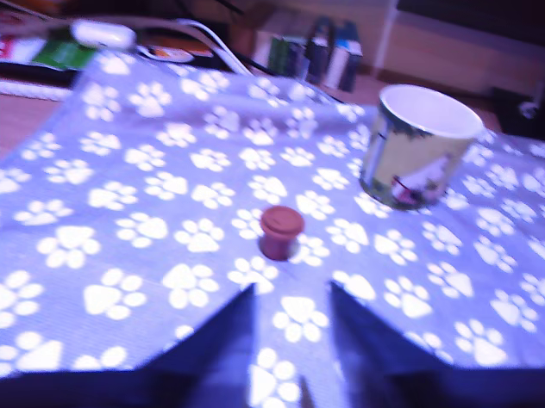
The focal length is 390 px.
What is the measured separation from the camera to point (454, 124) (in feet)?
1.111

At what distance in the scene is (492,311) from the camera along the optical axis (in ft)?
0.870

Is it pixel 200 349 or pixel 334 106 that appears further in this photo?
pixel 334 106

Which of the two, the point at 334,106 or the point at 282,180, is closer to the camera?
the point at 282,180

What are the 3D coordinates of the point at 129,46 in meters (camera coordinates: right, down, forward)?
(-0.156, -0.173, 0.432)

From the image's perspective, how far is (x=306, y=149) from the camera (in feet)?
1.276

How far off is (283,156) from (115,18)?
30.2cm

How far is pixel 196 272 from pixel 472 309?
18.7 cm

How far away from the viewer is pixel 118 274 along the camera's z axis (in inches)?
9.41

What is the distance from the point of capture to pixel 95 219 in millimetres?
270

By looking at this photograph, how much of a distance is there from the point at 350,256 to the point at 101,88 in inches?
10.13

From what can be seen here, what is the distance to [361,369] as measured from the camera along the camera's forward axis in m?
0.086

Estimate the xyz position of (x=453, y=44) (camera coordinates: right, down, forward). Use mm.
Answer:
(268, -238, 581)

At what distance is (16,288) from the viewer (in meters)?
0.220

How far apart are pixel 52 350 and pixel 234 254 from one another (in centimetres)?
11.7

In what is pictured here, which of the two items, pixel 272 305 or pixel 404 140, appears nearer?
pixel 272 305

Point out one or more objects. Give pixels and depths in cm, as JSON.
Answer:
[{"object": "table", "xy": [127, 256], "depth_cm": 25.0}]

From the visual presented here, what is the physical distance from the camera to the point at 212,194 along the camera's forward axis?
31.3 cm
